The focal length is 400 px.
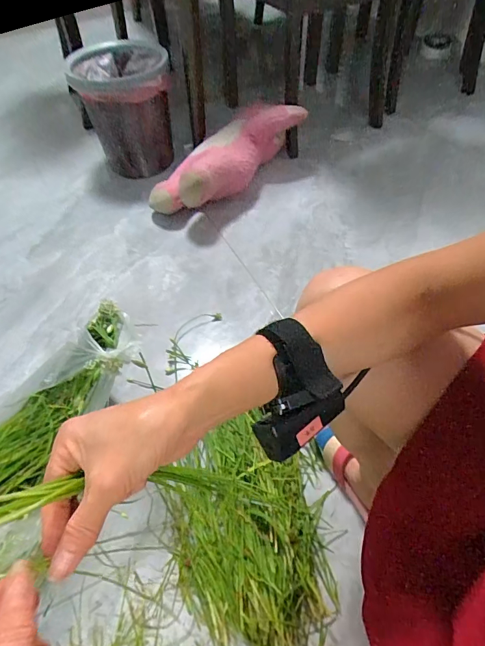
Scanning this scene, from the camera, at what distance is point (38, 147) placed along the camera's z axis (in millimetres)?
1483

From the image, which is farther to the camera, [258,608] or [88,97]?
[88,97]

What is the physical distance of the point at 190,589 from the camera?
0.560 m

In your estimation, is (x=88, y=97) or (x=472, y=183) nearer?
(x=88, y=97)

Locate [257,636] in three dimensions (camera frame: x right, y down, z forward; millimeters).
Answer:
(19, 393, 497)

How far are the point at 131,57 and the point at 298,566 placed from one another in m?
1.365

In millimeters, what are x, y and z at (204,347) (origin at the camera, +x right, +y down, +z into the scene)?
(-78, 50, 810)

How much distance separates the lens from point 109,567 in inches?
22.93

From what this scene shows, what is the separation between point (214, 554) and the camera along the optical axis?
572 mm

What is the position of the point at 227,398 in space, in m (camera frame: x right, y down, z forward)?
(-0.010, 0.049, 0.261)

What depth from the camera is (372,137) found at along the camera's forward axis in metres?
1.129

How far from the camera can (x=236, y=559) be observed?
55.0cm

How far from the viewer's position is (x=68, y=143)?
1.473 metres

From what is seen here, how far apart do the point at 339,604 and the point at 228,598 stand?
15.5 centimetres

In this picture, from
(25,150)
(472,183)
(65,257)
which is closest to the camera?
(65,257)

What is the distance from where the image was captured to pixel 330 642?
0.517 m

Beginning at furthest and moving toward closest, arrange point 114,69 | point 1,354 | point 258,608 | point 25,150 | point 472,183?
point 25,150 > point 472,183 > point 114,69 > point 1,354 > point 258,608

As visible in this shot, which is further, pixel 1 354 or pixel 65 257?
pixel 65 257

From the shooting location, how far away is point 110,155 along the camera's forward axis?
1.223 m

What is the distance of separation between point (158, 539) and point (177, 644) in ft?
0.427

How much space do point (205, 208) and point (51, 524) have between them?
907 mm

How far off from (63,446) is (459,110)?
1492 millimetres

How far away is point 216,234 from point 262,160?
337mm
